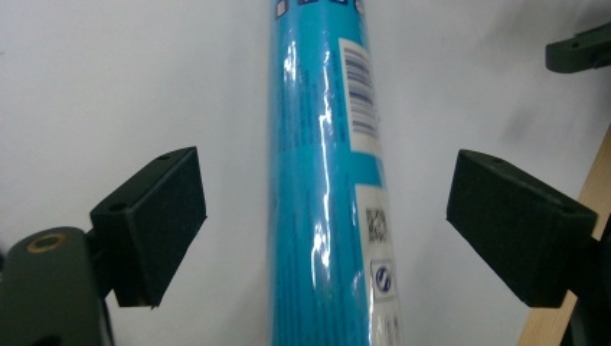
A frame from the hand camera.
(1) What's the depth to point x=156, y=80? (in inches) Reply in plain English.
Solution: Seen from the camera, point x=156, y=80 lies at a depth of 8.2 inches.
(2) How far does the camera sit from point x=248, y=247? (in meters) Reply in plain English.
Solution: The depth of point x=248, y=247 is 0.174 meters.
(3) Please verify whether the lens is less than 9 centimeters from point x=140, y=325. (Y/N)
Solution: N
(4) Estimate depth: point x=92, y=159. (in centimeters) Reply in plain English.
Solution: Point x=92, y=159 has a depth from the camera of 18.8 centimeters.
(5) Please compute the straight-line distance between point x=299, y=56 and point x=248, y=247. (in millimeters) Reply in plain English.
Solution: Measured point to point, point x=299, y=56 and point x=248, y=247 are 105 millimeters apart.
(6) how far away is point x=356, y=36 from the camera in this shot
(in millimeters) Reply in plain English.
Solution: From where the picture was taken, point x=356, y=36 is about 159 millimeters away.
